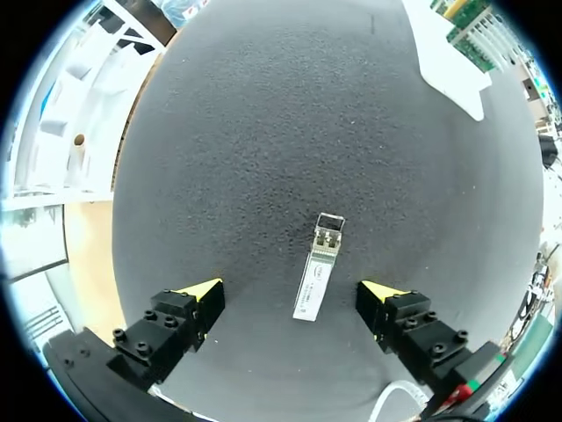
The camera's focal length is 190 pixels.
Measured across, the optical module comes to 1.5 centimetres.
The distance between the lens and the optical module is 9.7 centimetres.
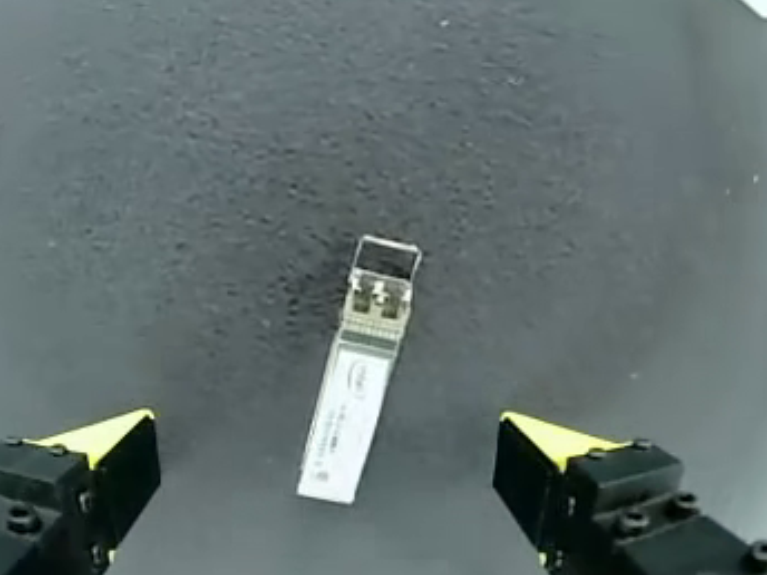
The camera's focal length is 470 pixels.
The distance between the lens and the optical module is 10.3 centimetres.
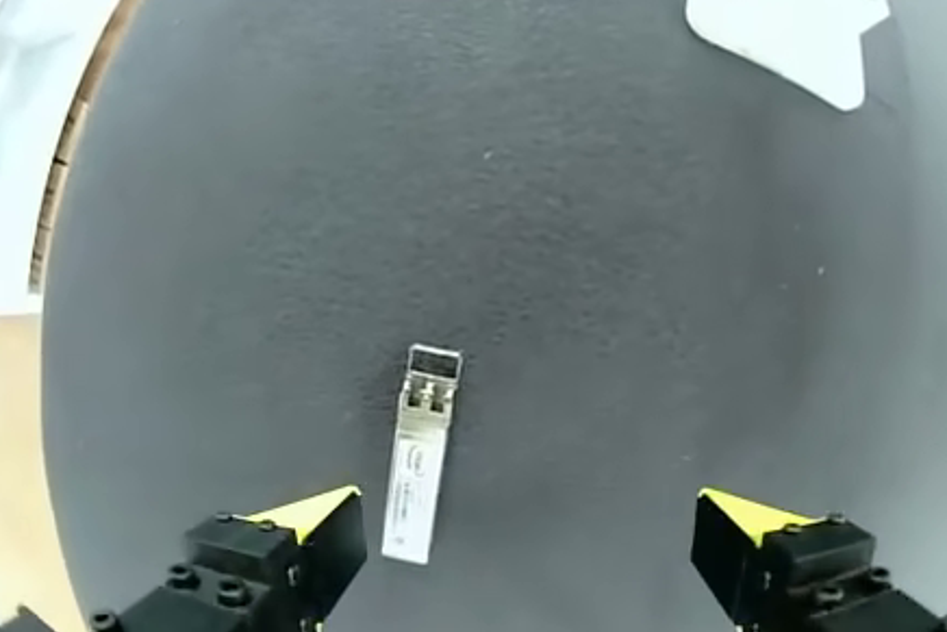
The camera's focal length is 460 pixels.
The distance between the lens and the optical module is 12.1 centimetres.
